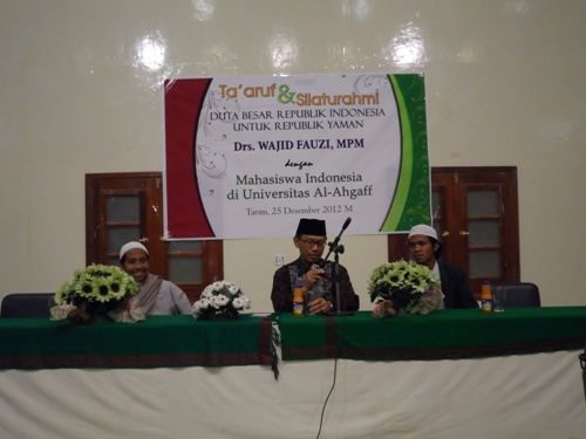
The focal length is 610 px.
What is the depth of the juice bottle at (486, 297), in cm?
327.0
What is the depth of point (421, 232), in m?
3.63
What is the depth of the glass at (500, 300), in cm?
328.0
